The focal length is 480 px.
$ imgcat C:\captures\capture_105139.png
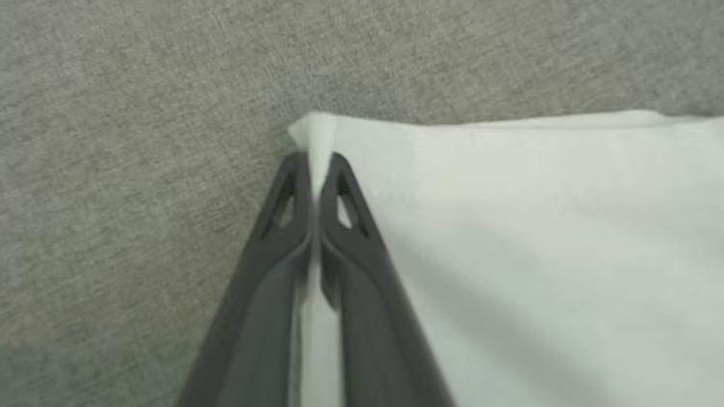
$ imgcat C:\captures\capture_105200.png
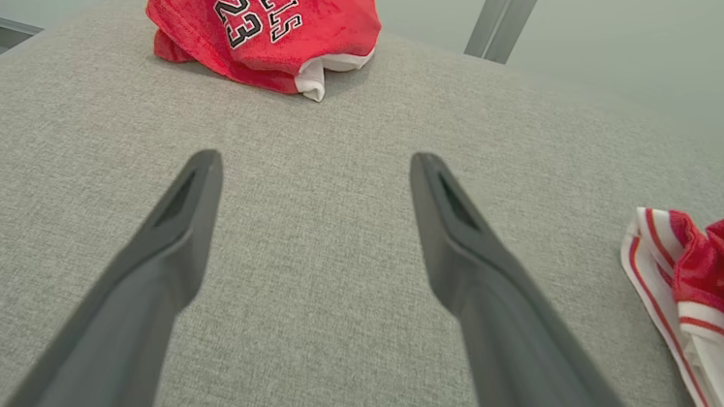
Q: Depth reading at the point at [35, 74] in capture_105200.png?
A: 308 mm
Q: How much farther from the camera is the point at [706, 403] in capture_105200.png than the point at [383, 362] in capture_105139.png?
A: 177 mm
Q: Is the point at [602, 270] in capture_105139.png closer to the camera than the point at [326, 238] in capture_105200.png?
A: Yes
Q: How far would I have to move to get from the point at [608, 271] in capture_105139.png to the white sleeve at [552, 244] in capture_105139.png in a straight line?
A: 15 mm
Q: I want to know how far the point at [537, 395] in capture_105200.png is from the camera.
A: 68 mm
